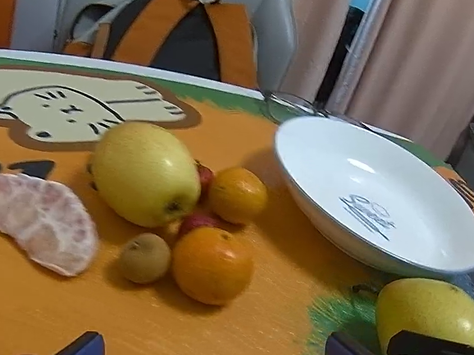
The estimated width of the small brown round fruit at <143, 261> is 1.1 inches.
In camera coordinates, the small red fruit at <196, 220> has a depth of 9.7 inches.
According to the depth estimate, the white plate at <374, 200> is 14.4 inches from the camera.
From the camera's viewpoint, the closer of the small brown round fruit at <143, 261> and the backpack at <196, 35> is the small brown round fruit.
